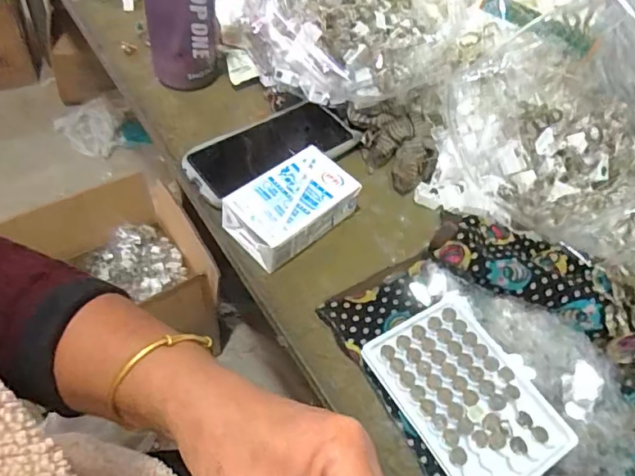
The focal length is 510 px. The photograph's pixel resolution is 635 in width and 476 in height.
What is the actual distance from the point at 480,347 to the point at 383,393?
0.084m

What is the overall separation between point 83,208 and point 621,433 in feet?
3.133

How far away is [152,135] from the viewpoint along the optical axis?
20.60 inches

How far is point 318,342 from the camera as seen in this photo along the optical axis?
16.15 inches

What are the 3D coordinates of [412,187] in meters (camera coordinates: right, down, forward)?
(0.093, -0.051, 0.510)

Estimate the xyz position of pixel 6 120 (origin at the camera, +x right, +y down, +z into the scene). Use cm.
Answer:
(-89.9, -34.0, 141.8)

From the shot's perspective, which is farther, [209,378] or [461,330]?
[461,330]

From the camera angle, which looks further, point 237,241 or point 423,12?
point 423,12

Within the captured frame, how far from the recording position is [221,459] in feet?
0.731

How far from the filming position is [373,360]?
0.393 metres

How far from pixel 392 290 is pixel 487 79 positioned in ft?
0.925

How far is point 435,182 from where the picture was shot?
51.0 centimetres

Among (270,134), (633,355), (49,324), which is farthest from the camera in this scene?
(270,134)

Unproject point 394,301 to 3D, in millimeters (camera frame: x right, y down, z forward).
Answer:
(63, 52, 431)

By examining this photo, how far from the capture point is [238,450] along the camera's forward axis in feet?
0.728

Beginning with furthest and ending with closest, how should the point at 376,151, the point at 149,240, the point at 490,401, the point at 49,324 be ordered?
1. the point at 149,240
2. the point at 376,151
3. the point at 490,401
4. the point at 49,324

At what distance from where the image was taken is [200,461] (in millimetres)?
227

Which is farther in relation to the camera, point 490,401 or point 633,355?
point 633,355

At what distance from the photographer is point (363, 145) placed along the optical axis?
0.529 m

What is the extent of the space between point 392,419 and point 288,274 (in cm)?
14.0

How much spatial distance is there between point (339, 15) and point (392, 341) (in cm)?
31.5

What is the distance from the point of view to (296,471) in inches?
8.58

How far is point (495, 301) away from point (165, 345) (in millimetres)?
280
